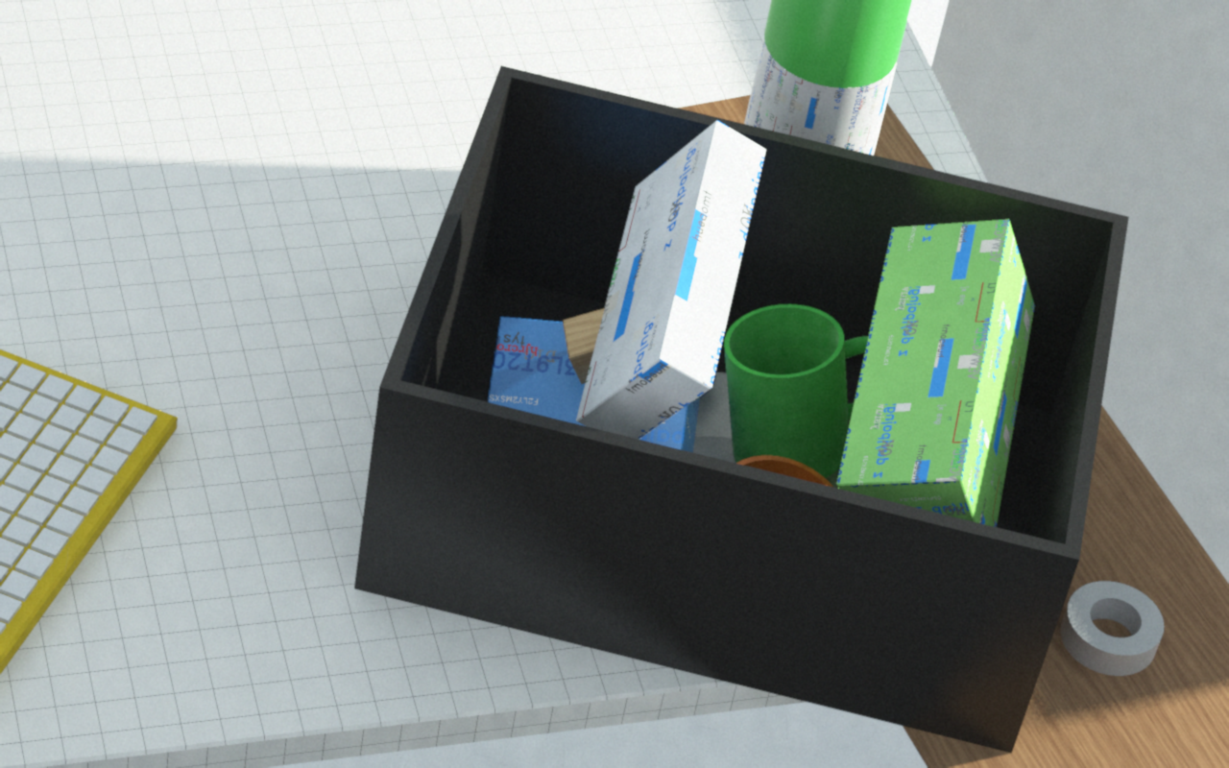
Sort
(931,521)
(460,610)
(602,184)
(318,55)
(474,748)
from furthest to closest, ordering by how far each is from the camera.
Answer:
(474,748) > (318,55) > (602,184) > (460,610) > (931,521)

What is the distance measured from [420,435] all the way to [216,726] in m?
0.203

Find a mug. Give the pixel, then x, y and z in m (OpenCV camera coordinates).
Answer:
[789, 386], at (0.104, 0.001, 1.988)

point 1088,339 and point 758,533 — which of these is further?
point 1088,339

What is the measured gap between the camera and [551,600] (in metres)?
1.954

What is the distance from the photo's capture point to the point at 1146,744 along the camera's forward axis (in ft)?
6.500

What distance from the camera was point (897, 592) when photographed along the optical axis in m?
1.890

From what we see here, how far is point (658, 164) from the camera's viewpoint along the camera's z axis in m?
2.096

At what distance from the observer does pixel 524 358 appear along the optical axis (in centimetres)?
200.1

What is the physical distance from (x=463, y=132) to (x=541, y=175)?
0.186 m

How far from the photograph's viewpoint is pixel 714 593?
1.921m

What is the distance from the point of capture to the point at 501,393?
78.52 inches

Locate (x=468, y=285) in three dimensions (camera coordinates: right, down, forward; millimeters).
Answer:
(-93, -62, 2119)

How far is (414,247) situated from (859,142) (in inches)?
11.84

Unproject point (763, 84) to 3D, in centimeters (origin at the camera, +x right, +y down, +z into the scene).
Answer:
(9.7, -19.4, 216.5)

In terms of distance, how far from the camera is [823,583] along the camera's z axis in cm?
189.7

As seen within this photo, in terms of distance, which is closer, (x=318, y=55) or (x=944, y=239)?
(x=944, y=239)

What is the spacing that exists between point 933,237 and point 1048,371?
175mm
